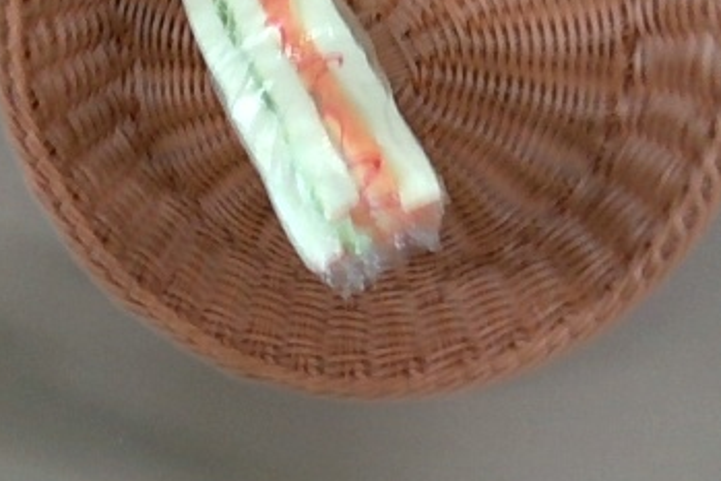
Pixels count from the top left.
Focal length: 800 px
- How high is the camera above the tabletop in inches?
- 14.0 inches.
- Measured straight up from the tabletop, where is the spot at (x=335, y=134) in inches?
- 4.2 inches.
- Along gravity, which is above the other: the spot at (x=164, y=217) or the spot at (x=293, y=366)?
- The spot at (x=293, y=366).
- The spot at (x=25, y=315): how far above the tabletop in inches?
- 0.0 inches.
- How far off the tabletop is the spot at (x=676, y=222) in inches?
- 2.0 inches.
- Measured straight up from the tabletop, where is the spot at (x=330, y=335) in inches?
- 1.5 inches.
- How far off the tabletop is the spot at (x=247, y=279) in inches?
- 0.9 inches.
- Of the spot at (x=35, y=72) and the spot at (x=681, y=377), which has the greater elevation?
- The spot at (x=35, y=72).
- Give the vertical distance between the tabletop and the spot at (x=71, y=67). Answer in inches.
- 1.3 inches.
